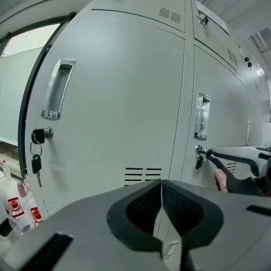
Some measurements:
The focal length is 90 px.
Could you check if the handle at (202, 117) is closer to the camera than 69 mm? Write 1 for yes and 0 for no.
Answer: 0
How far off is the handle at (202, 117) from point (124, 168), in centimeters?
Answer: 19.4 cm.
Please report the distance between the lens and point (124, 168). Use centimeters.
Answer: 16.2 cm.
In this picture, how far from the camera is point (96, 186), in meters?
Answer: 0.159 m.
